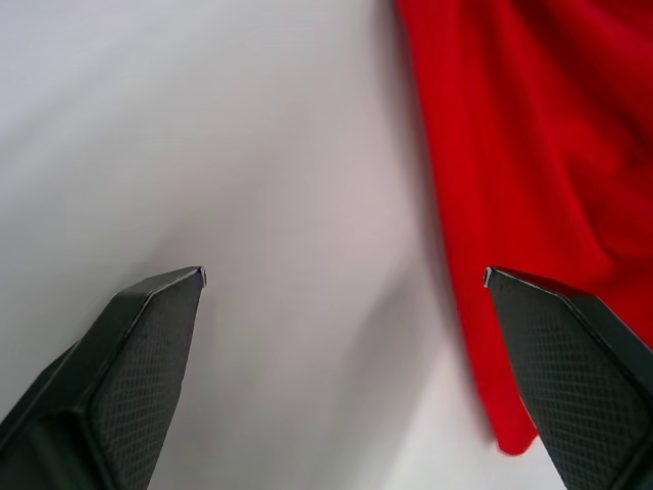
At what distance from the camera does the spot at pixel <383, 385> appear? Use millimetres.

118mm.

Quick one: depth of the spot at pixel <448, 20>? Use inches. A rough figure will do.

6in.

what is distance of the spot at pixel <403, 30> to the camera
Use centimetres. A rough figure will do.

15cm.

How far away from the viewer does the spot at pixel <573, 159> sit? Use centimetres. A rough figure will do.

16cm.

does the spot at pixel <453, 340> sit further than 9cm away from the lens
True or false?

True.

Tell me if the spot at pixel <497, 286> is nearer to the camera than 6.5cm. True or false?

False.

